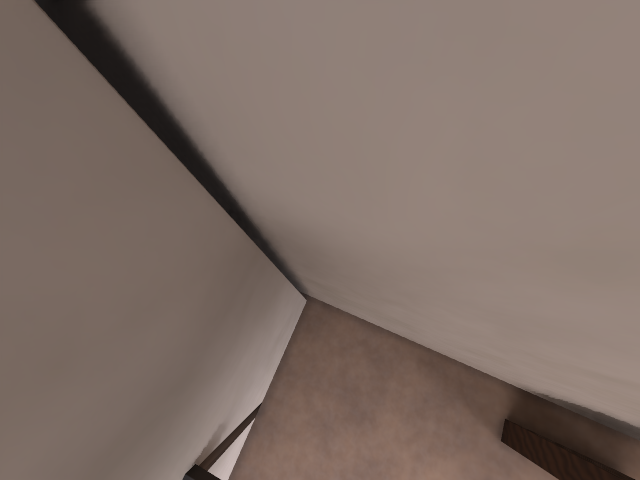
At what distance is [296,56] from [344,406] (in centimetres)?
149.6

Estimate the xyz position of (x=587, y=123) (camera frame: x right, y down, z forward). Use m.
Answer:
(0.111, -0.049, 0.108)

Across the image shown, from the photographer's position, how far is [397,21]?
10.3 cm

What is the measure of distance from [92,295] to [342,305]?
106.6 cm

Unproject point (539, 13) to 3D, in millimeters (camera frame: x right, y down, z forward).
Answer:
(72, -74, 85)

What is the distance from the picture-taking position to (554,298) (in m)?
0.26

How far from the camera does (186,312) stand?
0.37 m

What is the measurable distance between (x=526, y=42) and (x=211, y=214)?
0.33 m

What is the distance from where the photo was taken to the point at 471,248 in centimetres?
24.1

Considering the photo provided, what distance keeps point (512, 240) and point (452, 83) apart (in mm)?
145

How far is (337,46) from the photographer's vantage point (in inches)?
4.81

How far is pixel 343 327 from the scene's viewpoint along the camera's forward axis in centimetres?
142.2

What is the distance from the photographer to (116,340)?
0.27 metres

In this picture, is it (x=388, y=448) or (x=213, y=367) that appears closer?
(x=213, y=367)

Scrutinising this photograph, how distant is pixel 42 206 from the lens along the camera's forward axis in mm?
168

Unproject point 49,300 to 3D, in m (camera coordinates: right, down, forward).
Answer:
(-0.202, 0.045, 0.193)

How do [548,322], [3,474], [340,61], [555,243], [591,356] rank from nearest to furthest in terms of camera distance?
[340,61] < [555,243] < [3,474] < [548,322] < [591,356]

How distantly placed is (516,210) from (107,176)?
0.972 feet

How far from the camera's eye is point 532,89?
105mm

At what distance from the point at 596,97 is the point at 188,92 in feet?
0.79

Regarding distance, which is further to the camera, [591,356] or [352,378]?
[352,378]

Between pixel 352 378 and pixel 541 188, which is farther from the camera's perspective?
pixel 352 378

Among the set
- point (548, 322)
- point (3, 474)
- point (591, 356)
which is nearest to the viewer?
point (3, 474)
